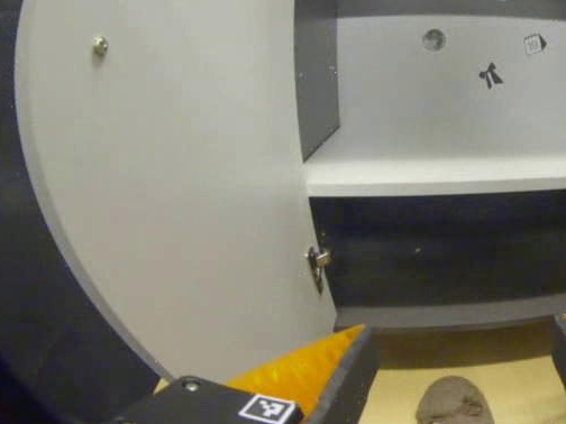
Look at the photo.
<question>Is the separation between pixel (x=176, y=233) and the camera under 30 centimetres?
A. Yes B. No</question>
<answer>A</answer>
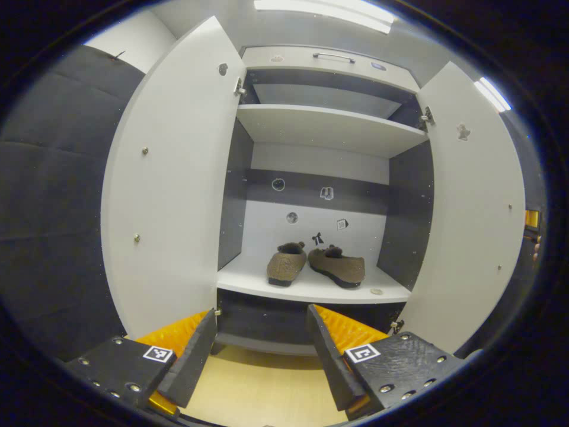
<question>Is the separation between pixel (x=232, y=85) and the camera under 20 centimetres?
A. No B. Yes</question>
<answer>A</answer>
